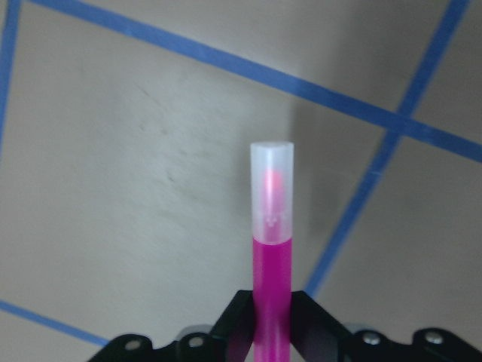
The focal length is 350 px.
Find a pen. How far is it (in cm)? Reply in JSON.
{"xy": [272, 157], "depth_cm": 13.4}
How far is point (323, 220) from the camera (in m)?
0.236
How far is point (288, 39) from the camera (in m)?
0.203
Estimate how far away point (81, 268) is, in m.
0.267
